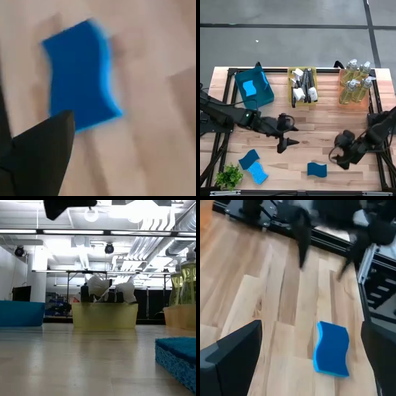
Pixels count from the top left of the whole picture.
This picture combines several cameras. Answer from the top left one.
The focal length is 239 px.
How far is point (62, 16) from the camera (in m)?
0.277
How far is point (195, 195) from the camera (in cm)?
20.0
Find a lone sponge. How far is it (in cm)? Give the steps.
Position in the image: (79, 78)
Opposite edges: (71, 27), (88, 128)
Size in the image = sqrt((88 - 71)**2 + (128 - 27)**2) = 102 px
Physical size ~ 10.8 cm
Depth = focal length * physical size / size in the image = 239 * 10.8 / 102 = 25.3 cm
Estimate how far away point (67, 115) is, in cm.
9.7
